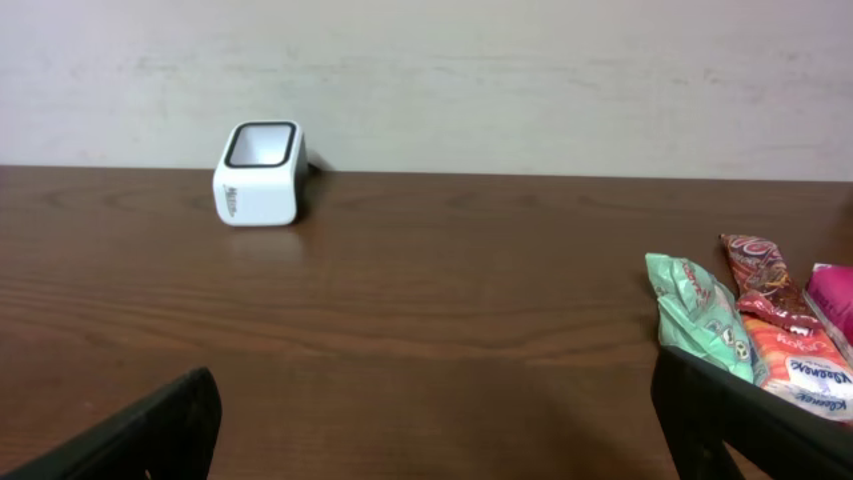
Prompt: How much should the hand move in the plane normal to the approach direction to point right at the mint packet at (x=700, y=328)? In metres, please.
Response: right: 0.185 / down: 0.103

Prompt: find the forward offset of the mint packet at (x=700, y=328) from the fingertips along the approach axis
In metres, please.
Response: 0.166

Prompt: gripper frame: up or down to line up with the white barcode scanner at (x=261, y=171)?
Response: down

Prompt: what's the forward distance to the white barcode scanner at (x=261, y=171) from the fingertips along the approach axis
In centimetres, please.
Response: 37.0

